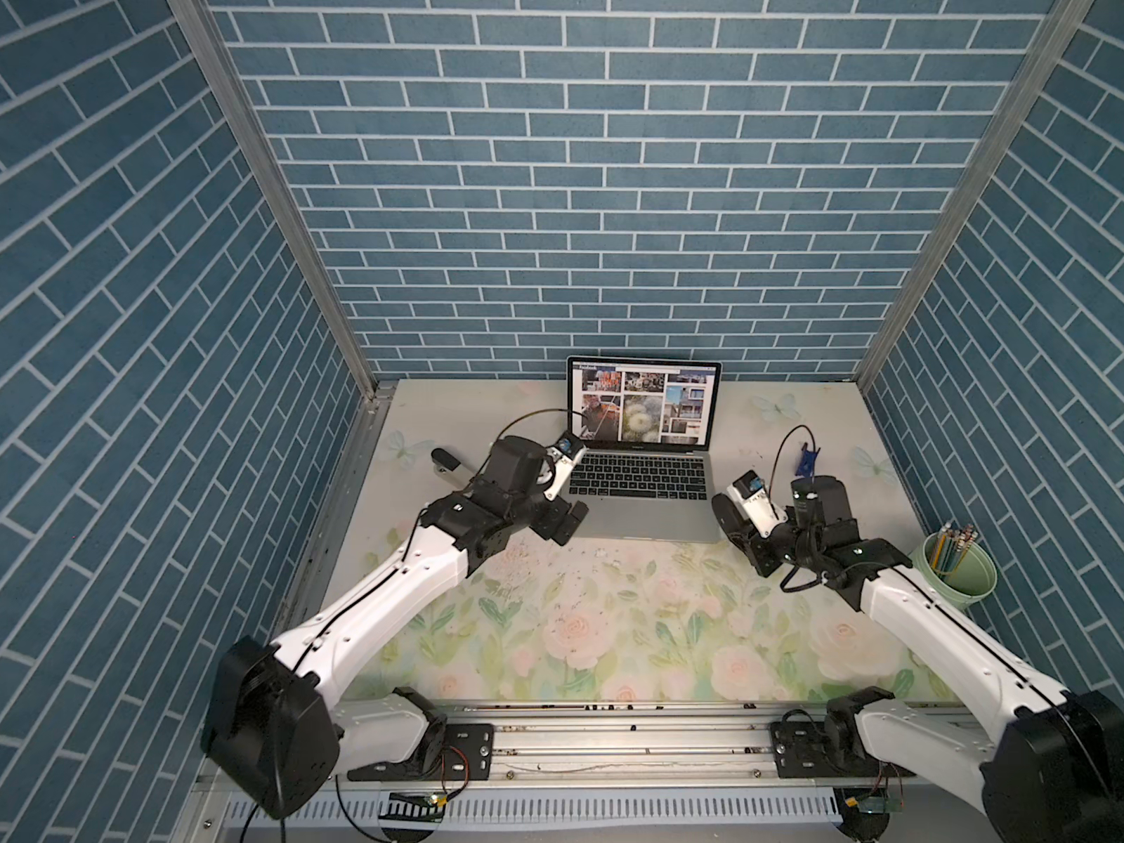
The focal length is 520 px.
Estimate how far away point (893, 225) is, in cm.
96.8
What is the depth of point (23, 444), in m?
0.505
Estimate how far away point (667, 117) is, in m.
0.821
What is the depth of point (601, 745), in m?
0.766
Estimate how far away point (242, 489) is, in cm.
81.9
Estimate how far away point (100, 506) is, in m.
0.584
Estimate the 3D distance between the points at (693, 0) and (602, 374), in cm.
58.8
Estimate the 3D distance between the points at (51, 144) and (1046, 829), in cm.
108.9
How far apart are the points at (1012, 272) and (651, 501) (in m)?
0.708
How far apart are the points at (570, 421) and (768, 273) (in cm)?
49.8
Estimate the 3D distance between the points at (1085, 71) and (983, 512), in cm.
65.5
